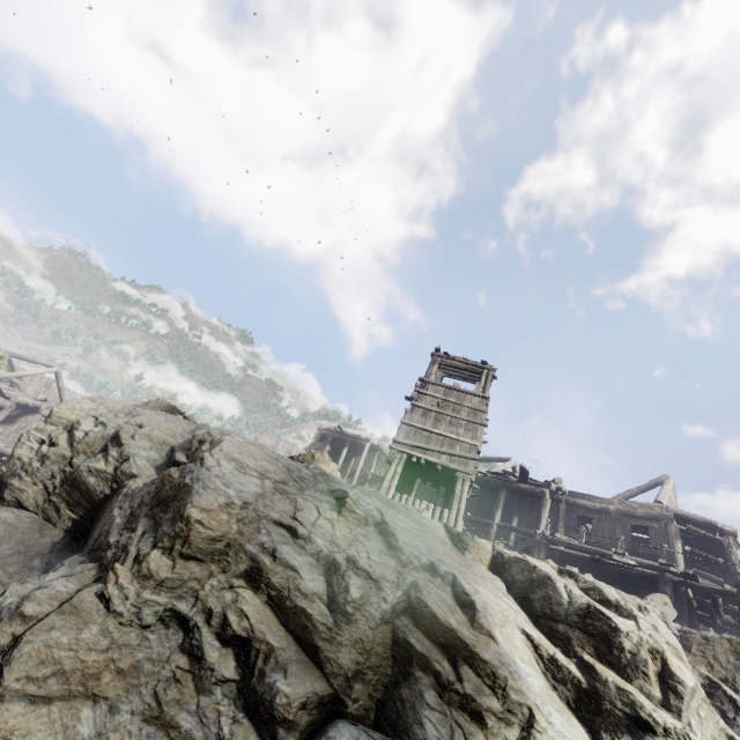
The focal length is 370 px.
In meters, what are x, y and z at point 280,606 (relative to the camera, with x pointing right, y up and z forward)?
(-1.50, -3.97, 6.21)

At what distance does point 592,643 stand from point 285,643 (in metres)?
5.91

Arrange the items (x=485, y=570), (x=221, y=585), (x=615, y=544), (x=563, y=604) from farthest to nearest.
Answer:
(x=615, y=544)
(x=485, y=570)
(x=563, y=604)
(x=221, y=585)

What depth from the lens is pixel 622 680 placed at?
6.70 metres

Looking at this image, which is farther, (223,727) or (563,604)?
(563,604)

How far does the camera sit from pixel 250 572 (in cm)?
650

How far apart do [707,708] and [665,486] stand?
16.2m

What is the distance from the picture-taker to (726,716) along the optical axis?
767 cm

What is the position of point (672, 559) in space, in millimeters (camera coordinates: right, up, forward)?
(13318, -8327, 16297)

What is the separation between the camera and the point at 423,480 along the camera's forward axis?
59.9 feet

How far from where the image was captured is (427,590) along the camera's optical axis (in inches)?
270

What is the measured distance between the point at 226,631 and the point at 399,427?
11.9m

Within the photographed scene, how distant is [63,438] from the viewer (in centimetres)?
1098

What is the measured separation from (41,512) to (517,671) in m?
11.6

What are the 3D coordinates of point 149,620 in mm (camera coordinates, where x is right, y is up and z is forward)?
(-3365, -3824, 5652)

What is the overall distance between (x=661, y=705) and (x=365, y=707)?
207 inches

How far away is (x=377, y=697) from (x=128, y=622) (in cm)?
409

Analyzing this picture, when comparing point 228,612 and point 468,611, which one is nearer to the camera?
point 228,612

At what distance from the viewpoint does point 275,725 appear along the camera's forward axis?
5023mm

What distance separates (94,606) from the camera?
18.0 ft

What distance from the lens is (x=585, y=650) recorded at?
718 centimetres

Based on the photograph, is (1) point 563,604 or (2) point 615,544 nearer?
(1) point 563,604

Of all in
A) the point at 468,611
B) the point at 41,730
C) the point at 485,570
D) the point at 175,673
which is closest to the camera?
the point at 41,730
